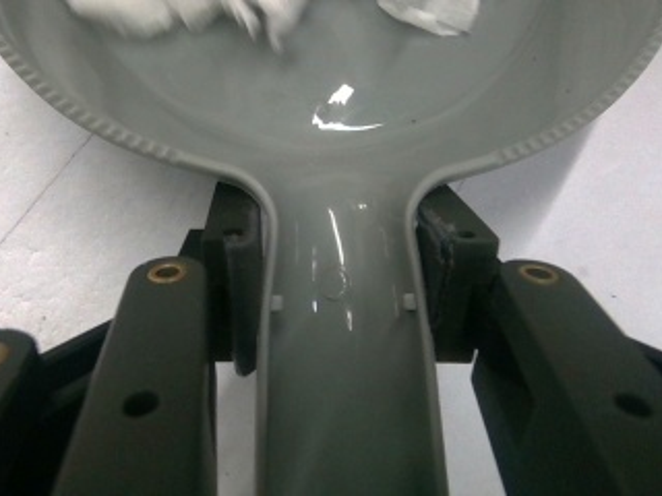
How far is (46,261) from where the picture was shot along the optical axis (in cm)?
11.1

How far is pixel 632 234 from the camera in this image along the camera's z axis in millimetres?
130

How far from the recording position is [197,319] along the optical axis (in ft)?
0.20

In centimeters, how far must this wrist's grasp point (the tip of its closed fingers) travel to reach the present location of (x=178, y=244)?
3.8

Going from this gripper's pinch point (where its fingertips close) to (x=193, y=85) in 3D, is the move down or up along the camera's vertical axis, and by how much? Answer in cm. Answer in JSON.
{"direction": "up", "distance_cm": 3.9}

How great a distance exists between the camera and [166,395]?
5.0 cm

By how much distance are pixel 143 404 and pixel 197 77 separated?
0.09m

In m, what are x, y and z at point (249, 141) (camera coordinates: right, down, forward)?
(-0.021, -0.027, 0.111)

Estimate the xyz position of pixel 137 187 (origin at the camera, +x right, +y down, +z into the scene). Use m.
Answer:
(-0.052, -0.016, 0.117)

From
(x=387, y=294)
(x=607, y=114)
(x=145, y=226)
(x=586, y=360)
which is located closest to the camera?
(x=586, y=360)

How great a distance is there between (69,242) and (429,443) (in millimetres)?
99

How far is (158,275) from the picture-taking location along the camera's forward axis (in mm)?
72

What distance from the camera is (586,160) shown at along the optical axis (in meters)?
0.13

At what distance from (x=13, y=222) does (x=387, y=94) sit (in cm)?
10.5

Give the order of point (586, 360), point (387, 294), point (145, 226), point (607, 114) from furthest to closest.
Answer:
point (607, 114) → point (145, 226) → point (387, 294) → point (586, 360)

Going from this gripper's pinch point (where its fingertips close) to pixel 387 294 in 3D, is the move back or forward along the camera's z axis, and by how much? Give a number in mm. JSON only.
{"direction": "back", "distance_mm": 24}

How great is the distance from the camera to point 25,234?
0.11 metres

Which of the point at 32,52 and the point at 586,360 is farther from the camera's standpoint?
the point at 32,52

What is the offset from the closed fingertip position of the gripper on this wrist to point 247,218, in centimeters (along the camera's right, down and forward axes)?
(-1.2, -0.1, -2.6)

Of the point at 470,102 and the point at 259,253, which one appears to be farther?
the point at 470,102

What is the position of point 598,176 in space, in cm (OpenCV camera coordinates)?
(7.5, -2.0, 13.2)

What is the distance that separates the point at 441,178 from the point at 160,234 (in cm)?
7.2

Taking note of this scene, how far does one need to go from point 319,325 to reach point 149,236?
0.196 ft

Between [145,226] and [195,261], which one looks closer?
[195,261]

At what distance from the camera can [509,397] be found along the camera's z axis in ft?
0.23

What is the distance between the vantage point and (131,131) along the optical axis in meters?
0.08
